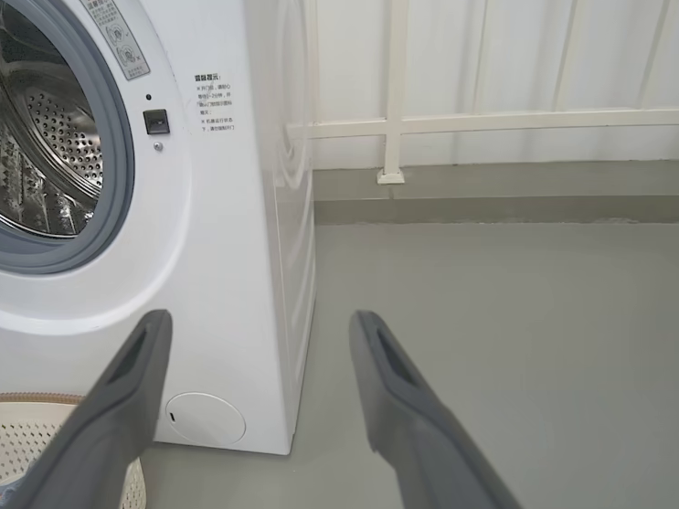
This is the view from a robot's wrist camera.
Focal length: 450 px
Tell me the distance from the camera to the spot at (x=332, y=86). [cm]
roughly 116.9 cm
In this picture, how far from the camera is the spot at (x=105, y=342)? [cm]
roughly 48.7 cm
Guess how far the spot at (x=671, y=65) is from the lens. [cm]
roughly 114.6 cm
